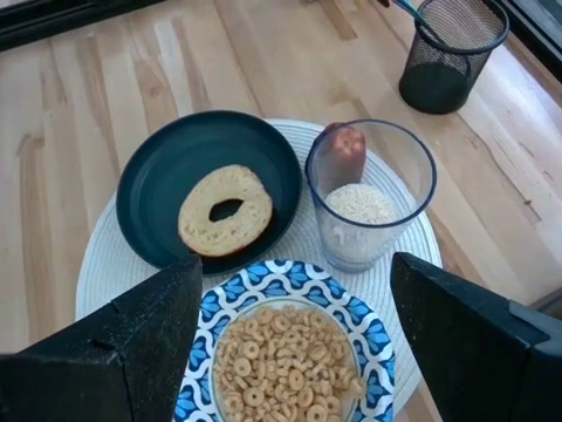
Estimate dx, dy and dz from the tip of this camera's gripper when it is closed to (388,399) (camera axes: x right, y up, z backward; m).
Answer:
(0.073, -0.125, -0.182)

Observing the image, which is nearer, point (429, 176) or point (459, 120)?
point (429, 176)

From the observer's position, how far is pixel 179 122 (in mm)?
437

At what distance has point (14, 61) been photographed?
0.560 metres

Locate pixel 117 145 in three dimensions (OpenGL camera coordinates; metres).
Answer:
(-0.205, 0.081, -0.475)

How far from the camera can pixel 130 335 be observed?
0.062 m

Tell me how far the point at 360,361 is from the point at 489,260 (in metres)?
0.168

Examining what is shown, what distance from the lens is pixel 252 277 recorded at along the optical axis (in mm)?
344

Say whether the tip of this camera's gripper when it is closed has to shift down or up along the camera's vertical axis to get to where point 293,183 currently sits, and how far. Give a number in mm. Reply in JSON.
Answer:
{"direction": "up", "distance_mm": 48}

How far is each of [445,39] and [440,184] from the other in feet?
0.549

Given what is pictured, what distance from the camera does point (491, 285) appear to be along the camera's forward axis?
0.366 meters

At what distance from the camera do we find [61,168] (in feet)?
1.529

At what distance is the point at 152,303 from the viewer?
0.074 metres

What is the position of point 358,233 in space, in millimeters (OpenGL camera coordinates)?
(54, -16, -265)

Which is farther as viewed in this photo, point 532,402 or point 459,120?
point 459,120

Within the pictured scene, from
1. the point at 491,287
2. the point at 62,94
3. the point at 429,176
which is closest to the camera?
the point at 429,176

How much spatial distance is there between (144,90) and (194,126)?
129mm

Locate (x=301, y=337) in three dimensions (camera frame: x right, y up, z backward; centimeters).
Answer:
(1.8, -11.3, -34.3)

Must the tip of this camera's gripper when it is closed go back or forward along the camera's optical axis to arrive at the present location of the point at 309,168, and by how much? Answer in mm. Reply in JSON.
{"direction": "forward", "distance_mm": 158}

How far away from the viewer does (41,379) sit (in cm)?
3.9

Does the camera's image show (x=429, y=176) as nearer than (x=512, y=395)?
No

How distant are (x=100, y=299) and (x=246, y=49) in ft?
1.221

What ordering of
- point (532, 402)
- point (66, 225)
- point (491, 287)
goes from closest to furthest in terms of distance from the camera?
point (532, 402) → point (491, 287) → point (66, 225)

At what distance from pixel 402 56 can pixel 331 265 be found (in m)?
0.302

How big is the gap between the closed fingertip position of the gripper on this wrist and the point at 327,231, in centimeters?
19.2

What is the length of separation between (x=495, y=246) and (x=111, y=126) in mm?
469

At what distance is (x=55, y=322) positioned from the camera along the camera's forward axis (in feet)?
1.247
